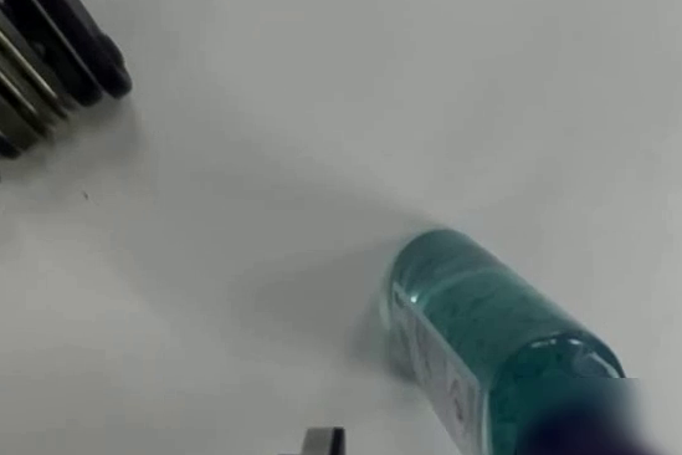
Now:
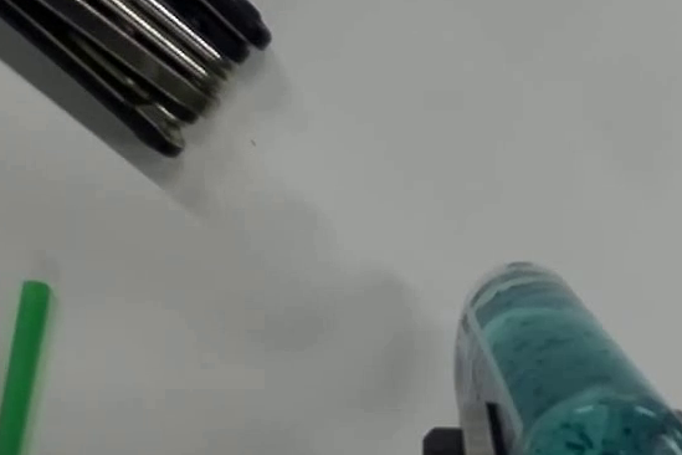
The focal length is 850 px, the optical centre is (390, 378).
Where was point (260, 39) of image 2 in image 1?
[116, 85]
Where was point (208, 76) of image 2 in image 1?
[41, 110]
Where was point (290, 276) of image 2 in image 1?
[97, 349]
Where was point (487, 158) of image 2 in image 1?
[345, 272]
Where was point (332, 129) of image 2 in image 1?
[180, 202]
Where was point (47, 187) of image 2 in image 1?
out of view
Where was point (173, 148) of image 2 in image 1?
out of view
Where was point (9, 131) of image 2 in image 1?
out of view
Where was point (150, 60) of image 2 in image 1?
out of view
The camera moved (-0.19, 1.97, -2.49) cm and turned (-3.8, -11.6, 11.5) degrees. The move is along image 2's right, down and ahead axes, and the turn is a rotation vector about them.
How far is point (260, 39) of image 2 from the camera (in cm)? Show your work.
In image 1: (116, 85)
Lens distortion: small
With the camera's turn undone = (116, 85) rotated by (3.8, 11.6, -11.5) degrees = (236, 80)
Disparity in y = 80 − 39 = 41 px
Pixels from centre = 80 − 378 = -298 px
Depth = (focal length × move down − pixels from centre × move ahead) ÷ disparity = (850 × 1.97 − (-298) × (-2.49)) ÷ 41 = (1674.5 − 742.02) ÷ 41 = 932.48 ÷ 41 = 22.7 cm
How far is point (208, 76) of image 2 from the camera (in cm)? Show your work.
In image 1: (41, 110)
Lens distortion: small
With the camera's turn undone = (41, 110) rotated by (3.8, 11.6, -11.5) degrees = (175, 122)
Disparity in y = 122 − 76 = 46 px
Pixels from centre = 122 − 378 = -256 px
Depth = (focal length × move down − pixels from centre × move ahead) ÷ disparity = (850 × 1.97 − (-256) × (-2.49)) ÷ 46 = (1674.5 − 637.44) ÷ 46 = 1037.06 ÷ 46 = 22.5 cm
